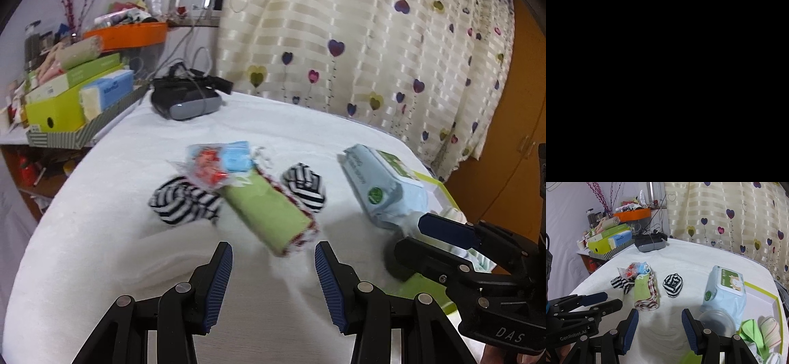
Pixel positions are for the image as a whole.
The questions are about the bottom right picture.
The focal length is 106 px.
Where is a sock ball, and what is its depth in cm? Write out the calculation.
Pixel: (673, 285)
Endpoints: (668, 275), (679, 294)
Apparent size = sqrt((679 - 668)^2 + (294 - 275)^2) = 22 px
Physical size: about 5.7 cm
Depth = focal length * physical size / apparent size = 106 * 5.7 / 22 = 27.5 cm
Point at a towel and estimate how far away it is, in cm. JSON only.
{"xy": [646, 292], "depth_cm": 22.6}
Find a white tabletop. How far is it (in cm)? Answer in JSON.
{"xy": [694, 259], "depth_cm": 38.5}
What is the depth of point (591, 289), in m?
0.31
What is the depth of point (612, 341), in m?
0.07
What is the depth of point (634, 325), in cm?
9.8
